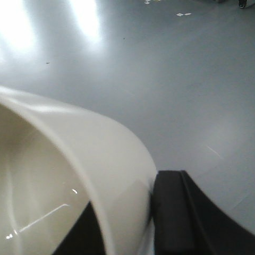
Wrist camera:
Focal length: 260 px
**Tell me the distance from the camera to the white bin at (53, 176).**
0.18 m

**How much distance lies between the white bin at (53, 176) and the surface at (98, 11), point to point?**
3.14 m

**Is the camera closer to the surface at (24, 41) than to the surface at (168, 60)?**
nope

